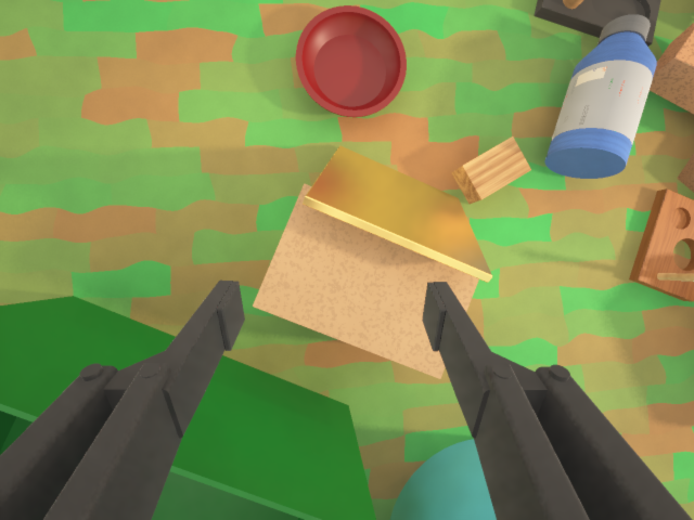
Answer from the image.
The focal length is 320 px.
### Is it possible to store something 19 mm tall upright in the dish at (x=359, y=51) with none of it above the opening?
no

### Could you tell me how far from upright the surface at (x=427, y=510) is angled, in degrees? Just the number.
7

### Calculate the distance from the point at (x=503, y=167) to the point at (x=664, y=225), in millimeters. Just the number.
158

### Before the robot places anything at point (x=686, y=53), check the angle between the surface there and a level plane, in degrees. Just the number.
14

